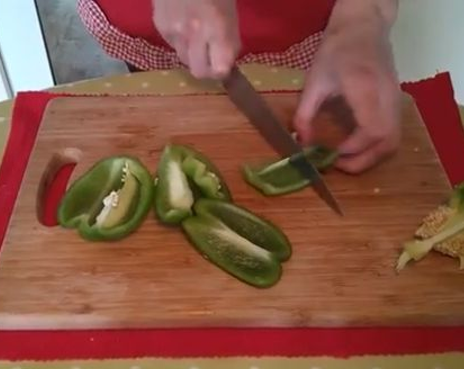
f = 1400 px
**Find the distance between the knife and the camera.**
~1.31 m

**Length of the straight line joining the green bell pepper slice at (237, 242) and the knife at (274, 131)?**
~0.14 m

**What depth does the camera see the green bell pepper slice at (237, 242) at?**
~1.22 m

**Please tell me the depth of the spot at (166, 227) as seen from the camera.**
~1.24 m

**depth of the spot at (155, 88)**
~1.42 m

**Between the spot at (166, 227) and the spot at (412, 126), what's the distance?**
~0.27 m

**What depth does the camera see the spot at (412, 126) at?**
~1.35 m

